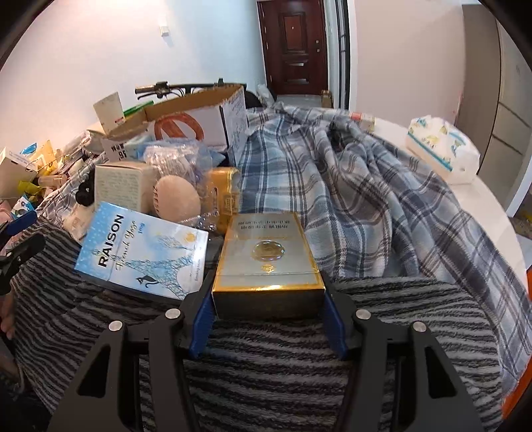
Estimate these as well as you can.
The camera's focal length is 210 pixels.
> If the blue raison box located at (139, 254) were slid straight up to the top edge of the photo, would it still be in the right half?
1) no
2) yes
1
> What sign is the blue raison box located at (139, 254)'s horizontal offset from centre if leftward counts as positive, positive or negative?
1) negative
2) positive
2
